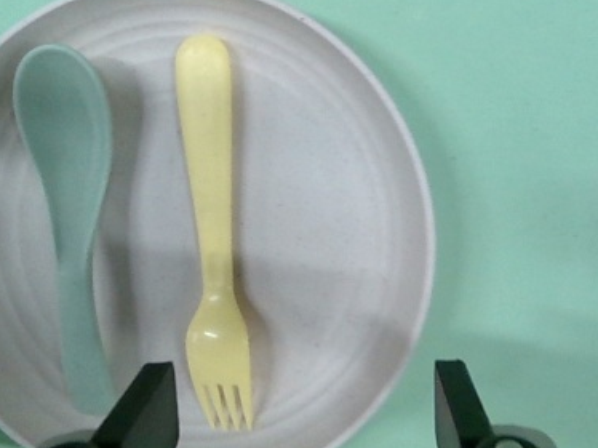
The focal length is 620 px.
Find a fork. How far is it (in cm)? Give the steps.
Pixel: (216, 335)
Edge pixels: (197, 36), (223, 427)
Size in pixels = sqrt((223 - 197)^2 + (427 - 36)^2) = 392 px
Physical size ≈ 15.6 cm
Distance = focal length * physical size / size in pixels = 620 * 15.6 / 392 = 24.7 cm
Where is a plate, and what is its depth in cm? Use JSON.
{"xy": [333, 199], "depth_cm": 24.9}
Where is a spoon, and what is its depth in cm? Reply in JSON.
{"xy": [63, 111], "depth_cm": 23.3}
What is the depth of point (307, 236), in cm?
25.1
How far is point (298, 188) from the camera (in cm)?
25.0
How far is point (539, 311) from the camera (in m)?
0.252
